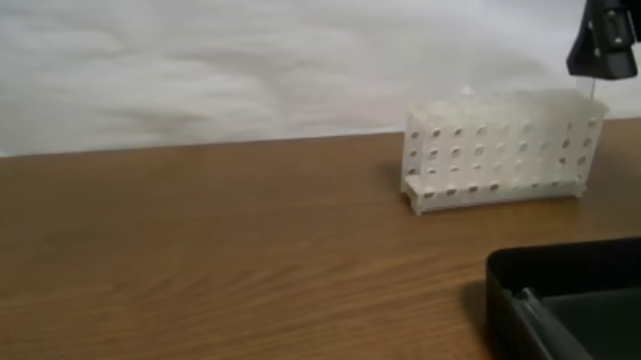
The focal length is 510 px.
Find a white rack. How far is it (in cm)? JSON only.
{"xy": [501, 146], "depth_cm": 46.2}
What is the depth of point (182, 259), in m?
0.423
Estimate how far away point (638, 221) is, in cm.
46.9
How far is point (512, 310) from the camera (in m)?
0.313
